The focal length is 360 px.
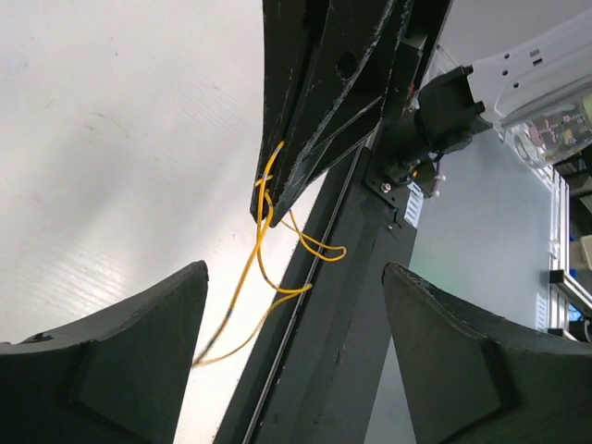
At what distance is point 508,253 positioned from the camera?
0.643 meters

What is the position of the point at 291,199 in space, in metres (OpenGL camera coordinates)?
(-0.001, 0.014, -0.168)

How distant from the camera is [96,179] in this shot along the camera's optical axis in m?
0.309

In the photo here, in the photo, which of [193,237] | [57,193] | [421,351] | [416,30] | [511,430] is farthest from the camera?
[193,237]

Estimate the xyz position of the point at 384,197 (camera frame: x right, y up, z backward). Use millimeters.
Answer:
(122, 43, -495)

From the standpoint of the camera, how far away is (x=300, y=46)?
128mm

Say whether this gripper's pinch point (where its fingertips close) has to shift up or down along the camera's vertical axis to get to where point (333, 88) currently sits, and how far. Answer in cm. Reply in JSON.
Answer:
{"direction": "up", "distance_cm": 6.7}

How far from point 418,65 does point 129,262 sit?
0.271 meters

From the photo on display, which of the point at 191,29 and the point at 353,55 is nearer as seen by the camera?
the point at 353,55

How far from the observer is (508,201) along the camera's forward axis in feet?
2.257

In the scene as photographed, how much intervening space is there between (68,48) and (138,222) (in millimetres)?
165

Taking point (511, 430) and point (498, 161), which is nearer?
point (511, 430)

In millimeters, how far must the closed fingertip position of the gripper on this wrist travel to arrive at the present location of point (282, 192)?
34

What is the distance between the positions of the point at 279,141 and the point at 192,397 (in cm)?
26.3

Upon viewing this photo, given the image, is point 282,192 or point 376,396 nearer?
point 282,192

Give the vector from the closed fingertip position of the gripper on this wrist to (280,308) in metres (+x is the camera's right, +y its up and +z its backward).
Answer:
(-0.013, -0.066, -0.234)

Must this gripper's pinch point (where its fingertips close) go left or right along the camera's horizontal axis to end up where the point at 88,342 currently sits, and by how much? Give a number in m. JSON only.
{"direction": "left", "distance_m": 0.038}

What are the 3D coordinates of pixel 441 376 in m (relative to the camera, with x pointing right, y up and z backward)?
(0.036, -0.037, -0.089)

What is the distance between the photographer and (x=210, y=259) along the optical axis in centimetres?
35.1

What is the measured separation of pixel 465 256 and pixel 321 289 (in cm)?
29.2

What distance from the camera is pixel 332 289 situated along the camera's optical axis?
42.1 centimetres

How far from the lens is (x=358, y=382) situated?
41.2 cm

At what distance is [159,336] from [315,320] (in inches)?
12.43

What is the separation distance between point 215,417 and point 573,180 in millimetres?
1895

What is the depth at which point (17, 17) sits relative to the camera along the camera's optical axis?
30.3cm

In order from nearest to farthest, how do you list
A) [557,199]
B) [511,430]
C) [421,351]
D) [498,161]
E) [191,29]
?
[511,430]
[421,351]
[191,29]
[498,161]
[557,199]

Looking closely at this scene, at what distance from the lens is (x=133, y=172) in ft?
1.070
